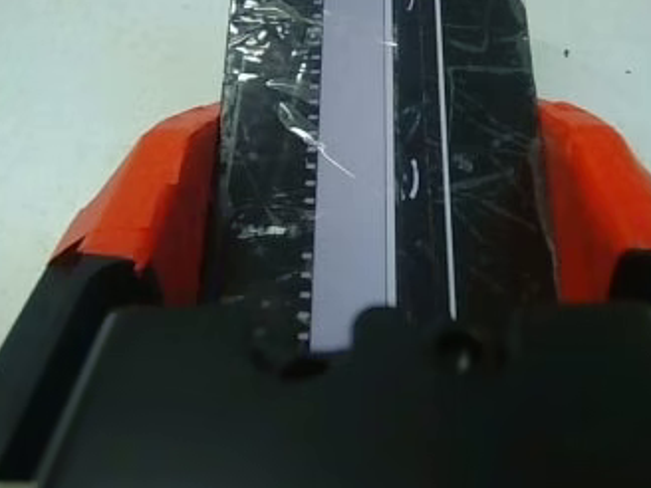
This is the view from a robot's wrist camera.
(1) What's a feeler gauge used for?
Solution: It's used to measure small gaps between two parts, such as spark plug or valve clearances.
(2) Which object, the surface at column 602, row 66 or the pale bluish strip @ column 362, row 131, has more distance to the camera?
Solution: The surface at column 602, row 66
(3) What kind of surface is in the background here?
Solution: A plain, pale whitish surface
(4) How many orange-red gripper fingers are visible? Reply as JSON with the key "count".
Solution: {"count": 2}
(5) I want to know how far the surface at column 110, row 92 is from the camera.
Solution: 15.9 centimeters
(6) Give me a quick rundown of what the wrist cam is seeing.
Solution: A dark, flat object under shiny, wrinkled clear wrap or tape runs up the middle of the view, with a pale lengthwise band and thin white lines on it. Gripper fingers with orange-red coverings sit on either side of it. A blurry black part of the gripper fills the bottom of the frame, and the background is a pale surface.
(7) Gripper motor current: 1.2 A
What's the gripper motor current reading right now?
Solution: The gripper motor current is 1.2 A.
